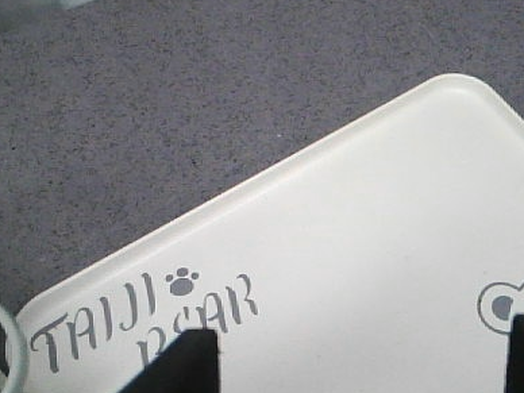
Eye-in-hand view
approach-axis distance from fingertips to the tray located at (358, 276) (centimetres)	28.4
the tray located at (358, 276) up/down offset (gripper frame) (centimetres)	down 13.7
